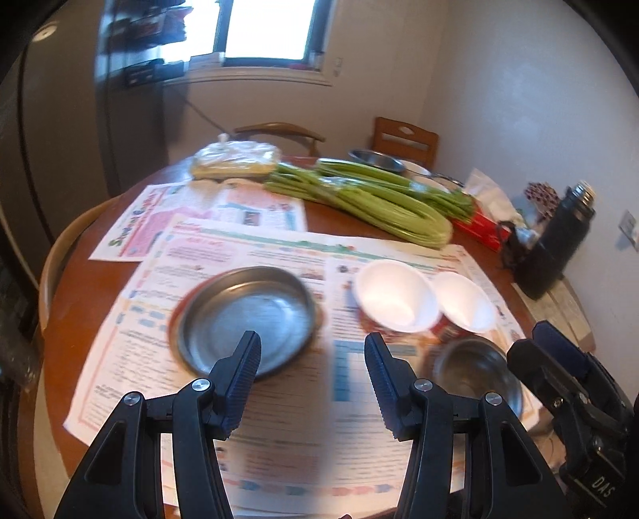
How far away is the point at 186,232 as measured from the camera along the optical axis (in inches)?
14.25

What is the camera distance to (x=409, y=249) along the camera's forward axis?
0.436 m

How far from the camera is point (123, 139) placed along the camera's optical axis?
0.631 metres

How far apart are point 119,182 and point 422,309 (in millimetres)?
1048

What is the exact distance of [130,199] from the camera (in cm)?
42.4

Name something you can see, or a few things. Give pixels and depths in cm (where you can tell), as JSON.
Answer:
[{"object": "small steel bowl", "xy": [475, 371], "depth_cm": 25.2}, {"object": "dark flask", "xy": [559, 244]}, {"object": "shallow steel plate", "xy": [246, 317], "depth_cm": 24.9}, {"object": "red tissue box", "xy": [483, 228], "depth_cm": 49.7}, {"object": "wrapped bag", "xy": [236, 160], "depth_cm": 50.5}]

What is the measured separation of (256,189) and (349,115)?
3.538 feet

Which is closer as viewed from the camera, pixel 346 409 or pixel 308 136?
pixel 346 409

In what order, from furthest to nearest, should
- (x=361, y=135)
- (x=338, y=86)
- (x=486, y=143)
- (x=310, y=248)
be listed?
(x=361, y=135) > (x=338, y=86) > (x=486, y=143) > (x=310, y=248)

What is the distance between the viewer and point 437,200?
1.541 ft

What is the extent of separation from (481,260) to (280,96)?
1249 millimetres

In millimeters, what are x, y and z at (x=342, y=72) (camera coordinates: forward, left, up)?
(1023, -153, 1115)

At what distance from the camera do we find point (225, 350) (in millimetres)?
216

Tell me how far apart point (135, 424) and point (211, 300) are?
221 millimetres

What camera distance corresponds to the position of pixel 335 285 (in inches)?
13.33

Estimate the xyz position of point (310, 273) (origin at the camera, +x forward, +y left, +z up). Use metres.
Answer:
(0.348, 0.006, 0.000)

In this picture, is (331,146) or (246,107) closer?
(246,107)

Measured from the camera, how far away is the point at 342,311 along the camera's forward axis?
307mm
